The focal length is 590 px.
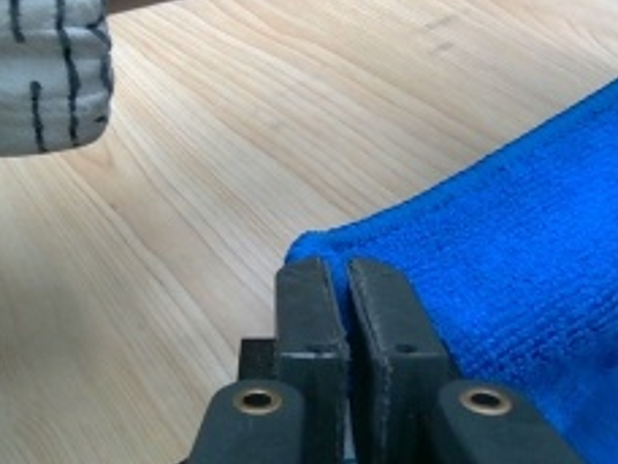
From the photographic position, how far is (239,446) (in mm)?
61

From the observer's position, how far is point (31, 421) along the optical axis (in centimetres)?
17.1

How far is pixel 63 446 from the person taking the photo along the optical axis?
16.5cm

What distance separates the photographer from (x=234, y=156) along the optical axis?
0.842 ft

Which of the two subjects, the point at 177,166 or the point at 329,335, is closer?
the point at 329,335

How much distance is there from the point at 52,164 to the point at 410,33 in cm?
19.2

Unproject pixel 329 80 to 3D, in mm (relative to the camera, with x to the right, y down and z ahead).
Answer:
(10, -74, 294)

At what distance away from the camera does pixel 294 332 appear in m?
0.080

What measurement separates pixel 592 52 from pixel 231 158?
18.2 cm

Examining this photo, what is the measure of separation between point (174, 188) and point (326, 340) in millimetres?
179

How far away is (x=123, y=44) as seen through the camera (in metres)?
0.337

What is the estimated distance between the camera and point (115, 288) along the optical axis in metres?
0.207

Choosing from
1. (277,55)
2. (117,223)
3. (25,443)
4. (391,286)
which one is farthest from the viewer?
(277,55)

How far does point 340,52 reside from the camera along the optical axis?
31.1 centimetres

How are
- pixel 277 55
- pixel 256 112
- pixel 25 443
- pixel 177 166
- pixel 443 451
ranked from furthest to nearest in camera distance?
pixel 277 55
pixel 256 112
pixel 177 166
pixel 25 443
pixel 443 451

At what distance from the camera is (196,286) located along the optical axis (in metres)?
0.206

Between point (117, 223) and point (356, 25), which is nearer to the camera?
point (117, 223)

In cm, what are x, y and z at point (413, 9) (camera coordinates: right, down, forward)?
(5.8, -12.3, 33.8)

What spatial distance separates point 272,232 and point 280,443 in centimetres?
16.3

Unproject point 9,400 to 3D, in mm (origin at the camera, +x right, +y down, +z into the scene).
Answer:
(-94, 53, 177)

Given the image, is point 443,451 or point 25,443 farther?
point 25,443

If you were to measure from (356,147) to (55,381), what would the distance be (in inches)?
5.89

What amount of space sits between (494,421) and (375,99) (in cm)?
22.9
